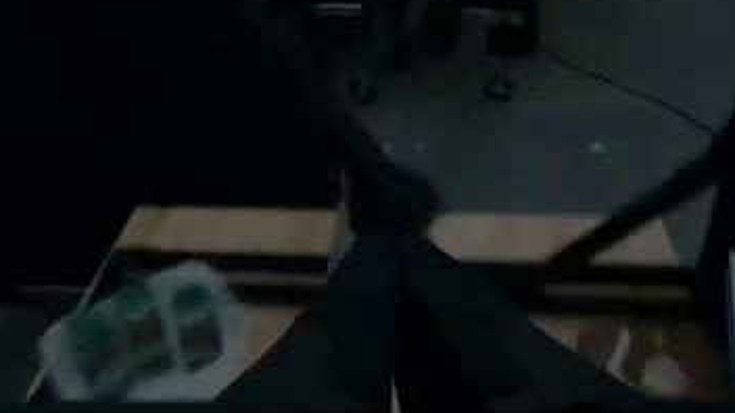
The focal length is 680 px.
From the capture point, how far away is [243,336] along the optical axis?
29.05 inches

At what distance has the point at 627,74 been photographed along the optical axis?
2.687 m

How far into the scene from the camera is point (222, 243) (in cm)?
91.0

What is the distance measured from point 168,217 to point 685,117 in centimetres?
203.6

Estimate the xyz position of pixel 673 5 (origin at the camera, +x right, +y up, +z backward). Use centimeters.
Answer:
(142.5, 94.2, -314.8)

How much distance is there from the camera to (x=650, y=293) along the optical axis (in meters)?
0.773

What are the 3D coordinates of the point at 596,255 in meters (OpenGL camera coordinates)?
(0.254, -0.053, -0.773)

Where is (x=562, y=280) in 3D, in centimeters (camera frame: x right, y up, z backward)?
(22.4, -8.4, -80.1)

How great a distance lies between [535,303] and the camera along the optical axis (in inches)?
30.91

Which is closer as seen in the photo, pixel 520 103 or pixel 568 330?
pixel 568 330

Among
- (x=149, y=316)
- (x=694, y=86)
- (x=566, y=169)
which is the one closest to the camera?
(x=149, y=316)

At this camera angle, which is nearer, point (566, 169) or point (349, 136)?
point (349, 136)

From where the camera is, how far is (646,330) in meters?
0.738

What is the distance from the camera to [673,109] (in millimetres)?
2445

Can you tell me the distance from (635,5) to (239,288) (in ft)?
9.601

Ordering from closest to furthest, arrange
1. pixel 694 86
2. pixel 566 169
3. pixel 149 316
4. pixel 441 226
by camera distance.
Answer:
pixel 149 316, pixel 441 226, pixel 566 169, pixel 694 86

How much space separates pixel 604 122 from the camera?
2.487 m

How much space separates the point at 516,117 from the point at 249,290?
1890mm

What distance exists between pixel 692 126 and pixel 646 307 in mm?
1915

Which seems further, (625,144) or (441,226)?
(625,144)

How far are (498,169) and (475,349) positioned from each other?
2.275m

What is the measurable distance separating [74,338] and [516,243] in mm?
530

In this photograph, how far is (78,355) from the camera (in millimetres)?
678
